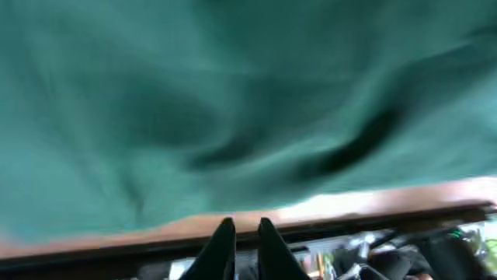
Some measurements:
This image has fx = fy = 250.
Work out how far the spot at pixel (179,197) is from the camera's viewpoint. A rough figure will do. Use a full sentence.
The camera is separated from the spot at pixel (179,197) by 168 mm.
The spot at pixel (442,260) closer than the spot at pixel (38,245)?
Nope
Is it more than 210 mm from the camera to the spot at pixel (341,260)?
Yep
Give the depth of the spot at pixel (67,203) relative to the camera. A rough figure will do. Use a full sentence.
The z-distance from the camera to the spot at pixel (67,203) is 145 mm.
